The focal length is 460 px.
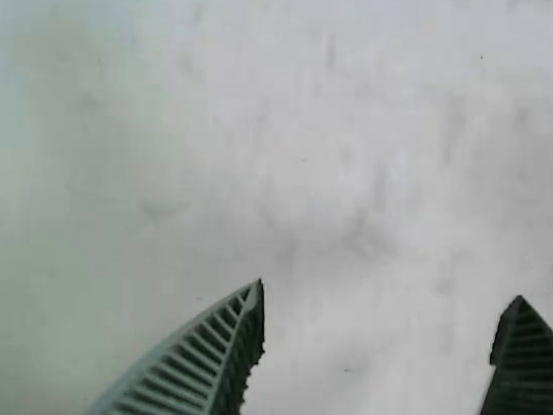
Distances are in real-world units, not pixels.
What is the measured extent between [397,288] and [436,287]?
0.013 m

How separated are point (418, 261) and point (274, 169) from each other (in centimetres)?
6.0

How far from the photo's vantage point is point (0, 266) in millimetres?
176

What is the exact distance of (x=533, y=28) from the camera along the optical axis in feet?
0.527

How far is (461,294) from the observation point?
0.507 ft

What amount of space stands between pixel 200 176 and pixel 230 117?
0.025 m

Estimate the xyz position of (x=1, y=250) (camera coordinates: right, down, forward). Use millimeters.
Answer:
(-103, 16, 176)

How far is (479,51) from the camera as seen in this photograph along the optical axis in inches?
6.39

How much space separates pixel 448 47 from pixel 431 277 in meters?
0.082

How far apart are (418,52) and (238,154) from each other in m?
0.075

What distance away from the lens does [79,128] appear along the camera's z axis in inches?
6.98

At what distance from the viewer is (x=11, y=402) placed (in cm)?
17.0

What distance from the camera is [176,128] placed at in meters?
0.173

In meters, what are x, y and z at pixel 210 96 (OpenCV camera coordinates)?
(-0.025, -0.041, 0.172)

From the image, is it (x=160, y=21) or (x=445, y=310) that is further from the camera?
(x=160, y=21)

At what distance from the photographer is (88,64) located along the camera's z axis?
0.589ft

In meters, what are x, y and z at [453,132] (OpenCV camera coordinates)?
(0.062, -0.026, 0.160)

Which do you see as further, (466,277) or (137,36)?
(137,36)

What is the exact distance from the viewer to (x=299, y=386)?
0.518 feet

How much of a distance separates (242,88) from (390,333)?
10.3cm

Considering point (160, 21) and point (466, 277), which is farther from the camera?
point (160, 21)
